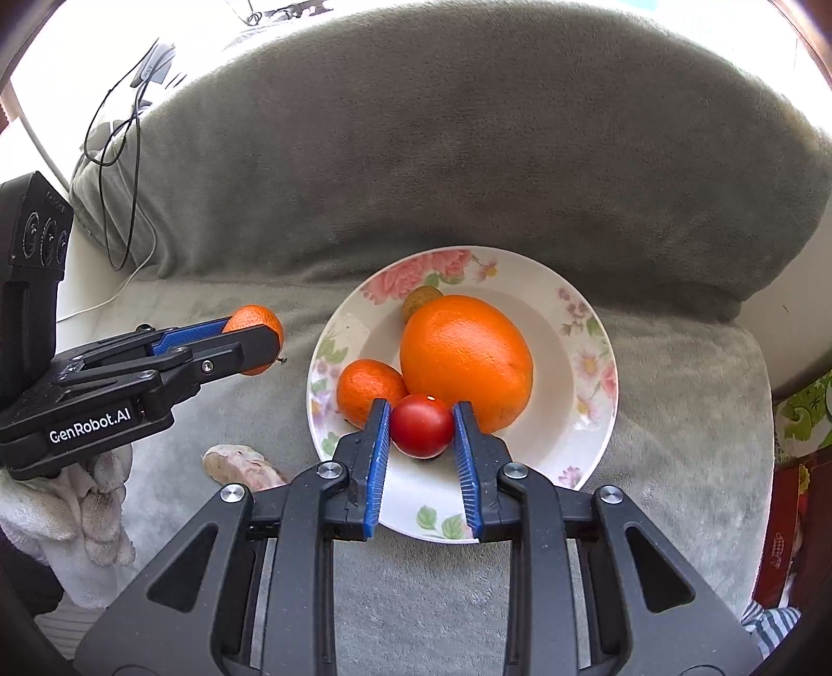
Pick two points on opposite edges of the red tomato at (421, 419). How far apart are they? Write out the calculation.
Real size: about 2.5 cm
Endpoints: (421, 393), (421, 459)
Size in pixels = 459 - 393 = 66 px
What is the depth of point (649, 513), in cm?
13.2
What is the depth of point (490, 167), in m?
0.160
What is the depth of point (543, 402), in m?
0.173
